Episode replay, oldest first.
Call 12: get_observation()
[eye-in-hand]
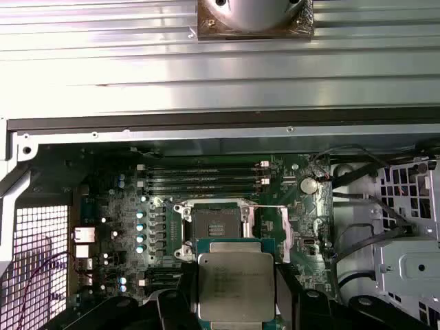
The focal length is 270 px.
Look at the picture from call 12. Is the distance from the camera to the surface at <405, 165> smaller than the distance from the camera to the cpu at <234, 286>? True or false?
false

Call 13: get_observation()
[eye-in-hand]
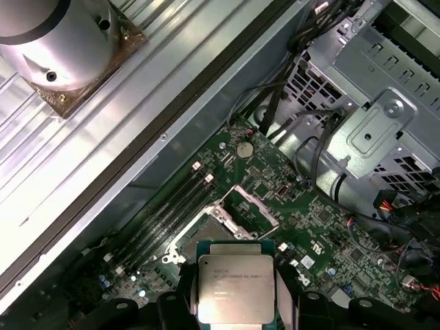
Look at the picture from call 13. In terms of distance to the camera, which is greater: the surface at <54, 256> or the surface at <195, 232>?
the surface at <195, 232>

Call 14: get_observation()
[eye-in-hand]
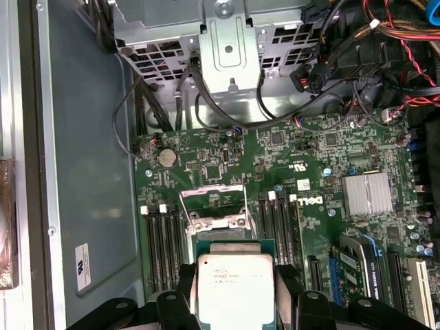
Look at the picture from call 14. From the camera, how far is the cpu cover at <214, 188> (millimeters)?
301 millimetres

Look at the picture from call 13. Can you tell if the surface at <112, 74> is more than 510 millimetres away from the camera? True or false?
false

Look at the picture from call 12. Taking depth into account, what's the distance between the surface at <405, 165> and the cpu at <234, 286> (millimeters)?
245 millimetres

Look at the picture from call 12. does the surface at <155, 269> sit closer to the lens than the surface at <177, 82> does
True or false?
true

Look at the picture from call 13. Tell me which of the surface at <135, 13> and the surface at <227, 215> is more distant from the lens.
the surface at <135, 13>

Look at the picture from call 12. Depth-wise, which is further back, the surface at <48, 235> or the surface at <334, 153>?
the surface at <334, 153>

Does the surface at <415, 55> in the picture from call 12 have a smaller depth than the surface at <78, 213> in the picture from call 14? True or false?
false

